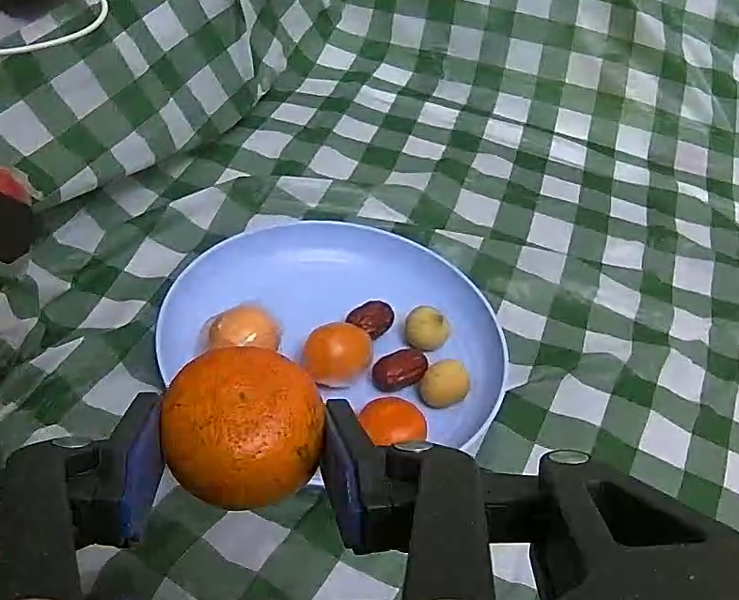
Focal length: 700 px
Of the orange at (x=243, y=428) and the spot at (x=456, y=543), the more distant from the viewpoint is the orange at (x=243, y=428).
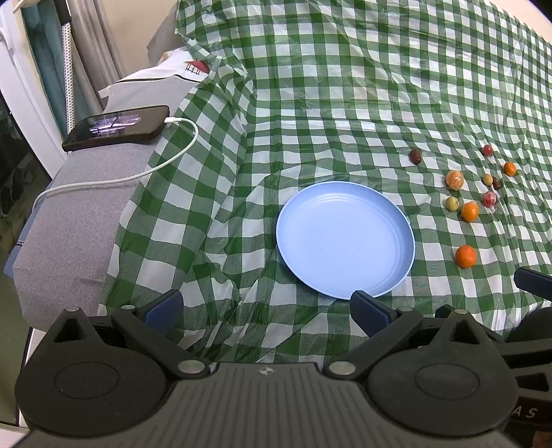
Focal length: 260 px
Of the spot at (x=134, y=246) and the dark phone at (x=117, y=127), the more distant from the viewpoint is the dark phone at (x=117, y=127).
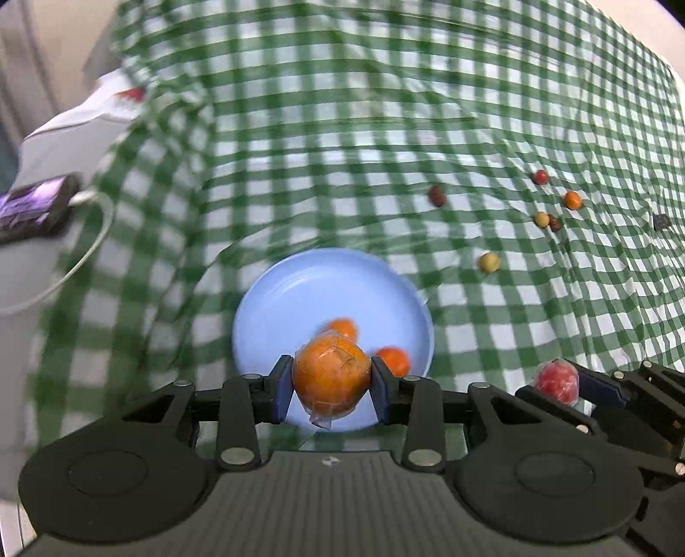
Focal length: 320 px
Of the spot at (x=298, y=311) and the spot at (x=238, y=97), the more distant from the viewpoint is the spot at (x=238, y=97).
